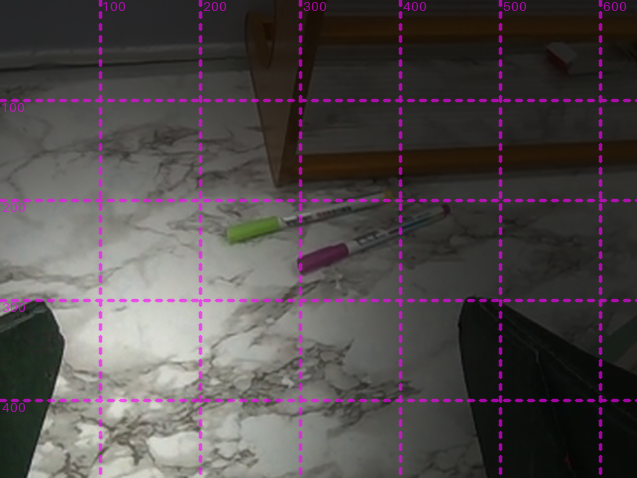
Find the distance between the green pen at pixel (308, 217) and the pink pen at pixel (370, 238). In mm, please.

51

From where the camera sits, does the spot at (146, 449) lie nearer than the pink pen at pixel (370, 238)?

Yep

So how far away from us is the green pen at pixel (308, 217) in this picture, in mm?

543

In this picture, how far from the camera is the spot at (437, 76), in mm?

668

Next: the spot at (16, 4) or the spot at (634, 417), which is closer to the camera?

spot at (634, 417)

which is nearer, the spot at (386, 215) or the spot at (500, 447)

spot at (500, 447)

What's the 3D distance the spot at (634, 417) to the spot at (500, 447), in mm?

45

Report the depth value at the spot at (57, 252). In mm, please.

493

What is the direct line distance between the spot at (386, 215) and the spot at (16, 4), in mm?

355

